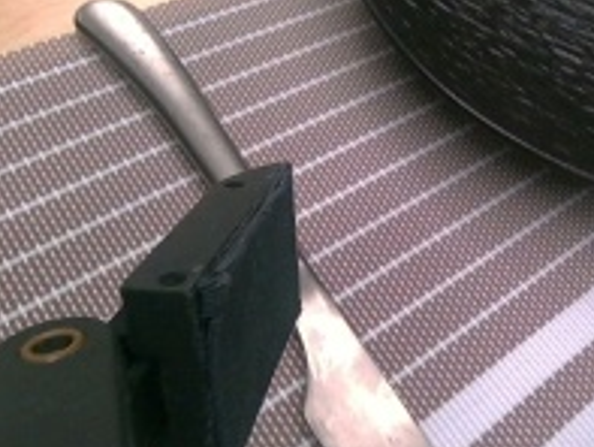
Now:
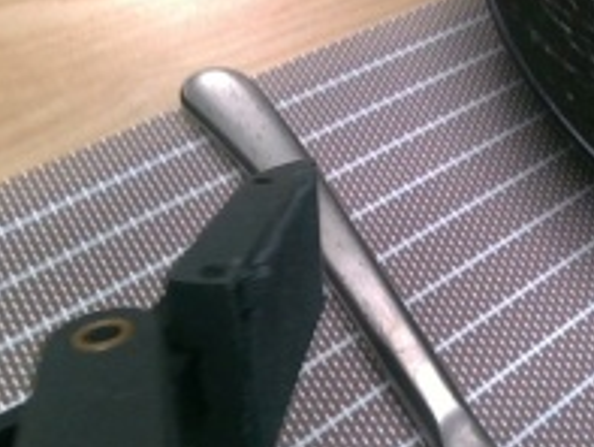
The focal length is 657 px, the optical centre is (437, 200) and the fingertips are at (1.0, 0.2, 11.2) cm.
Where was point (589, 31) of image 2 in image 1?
out of view
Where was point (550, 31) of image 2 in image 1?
out of view
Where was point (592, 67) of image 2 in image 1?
[433, 6]
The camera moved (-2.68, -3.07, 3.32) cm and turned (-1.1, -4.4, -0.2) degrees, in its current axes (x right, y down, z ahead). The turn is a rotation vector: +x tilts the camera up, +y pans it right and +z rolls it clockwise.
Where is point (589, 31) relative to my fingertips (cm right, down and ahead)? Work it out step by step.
In image 1: out of view, so can't triangulate
Depth ≈ 18.7 cm
Right of the camera = (x − centre x) × depth / focal length = (589 − 437) × 18.7 / 657 = 4.3 cm
Down from the camera = (y − centre y) × depth / focal length = (31 − 200) × 18.7 / 657 = -4.8 cm
From the fingertips = (right, down, depth) − fingertips = (4.3, -4.8, 18.7) − (1.0, 0.2, 11.2) = (3.3, -5.0, 7.5) cm
Would closing now pinch that exact spot? no
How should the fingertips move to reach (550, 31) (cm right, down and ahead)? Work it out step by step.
In image 1: out of view, so can't triangulate
Depth ≈ 17.7 cm
Right of the camera = (x − centre x) × depth / focal length = (550 − 437) × 17.7 / 657 = 3.0 cm
Down from the camera = (y − centre y) × depth / focal length = (31 − 200) × 17.7 / 657 = -4.6 cm
From the fingertips = (right, down, depth) − fingertips = (3.0, -4.6, 17.7) − (1.0, 0.2, 11.2) = (2.0, -4.8, 6.5) cm
Would closing now pinch that exact spot? no
